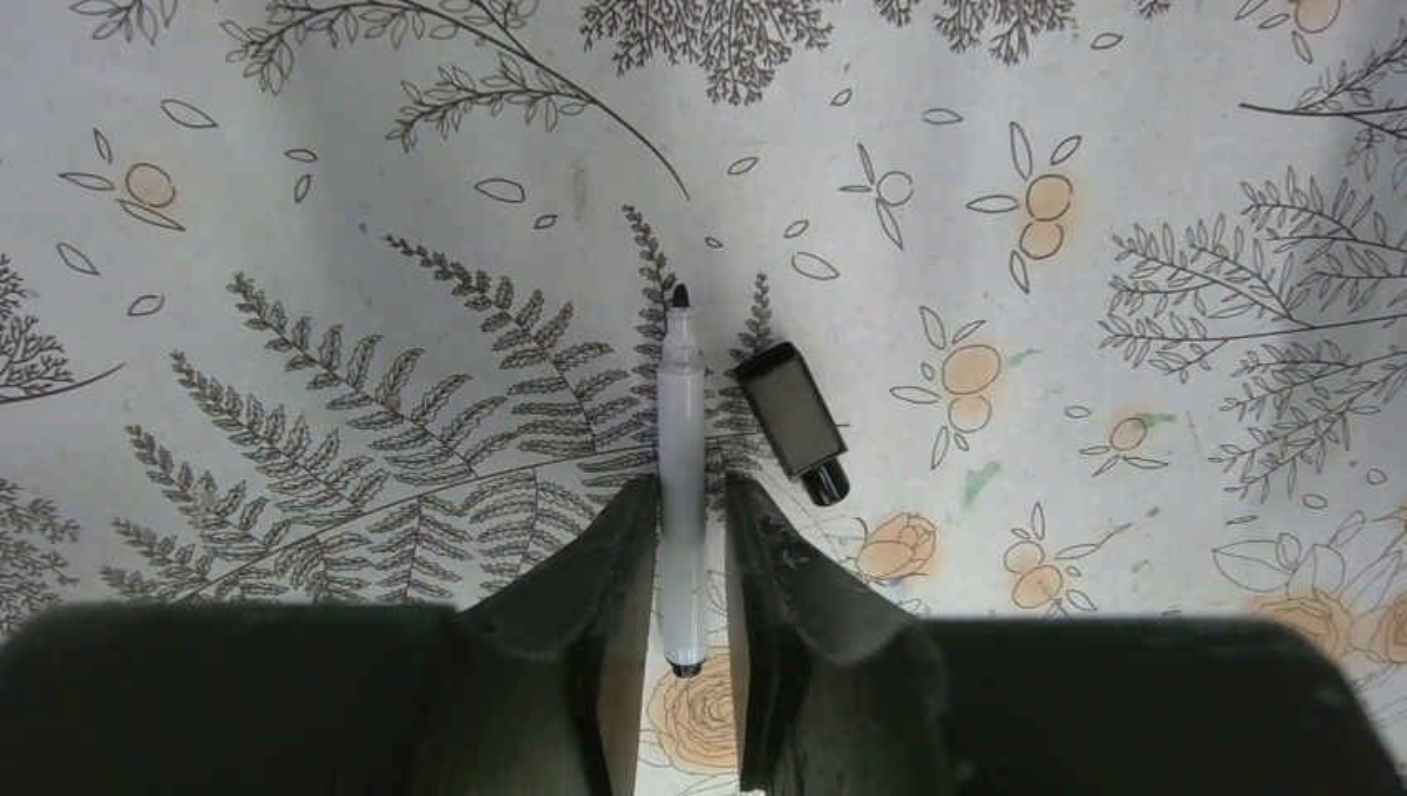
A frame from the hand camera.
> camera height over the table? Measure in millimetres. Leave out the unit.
136
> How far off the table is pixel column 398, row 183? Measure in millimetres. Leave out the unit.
0
